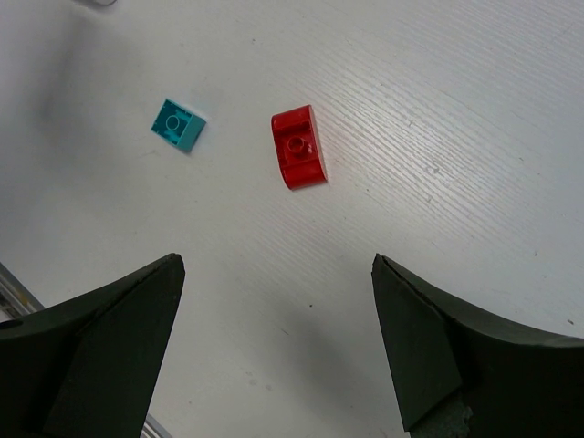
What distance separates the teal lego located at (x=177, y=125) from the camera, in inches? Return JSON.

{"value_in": 12.3}

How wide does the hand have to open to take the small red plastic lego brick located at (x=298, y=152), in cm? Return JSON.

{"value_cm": 3.4}

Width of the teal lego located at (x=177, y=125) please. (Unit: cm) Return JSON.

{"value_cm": 3.8}

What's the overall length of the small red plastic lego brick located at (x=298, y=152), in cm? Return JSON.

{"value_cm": 6.0}

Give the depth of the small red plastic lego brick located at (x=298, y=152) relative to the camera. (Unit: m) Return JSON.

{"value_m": 0.278}

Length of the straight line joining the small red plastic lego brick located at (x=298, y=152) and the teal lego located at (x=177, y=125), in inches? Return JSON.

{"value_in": 4.6}

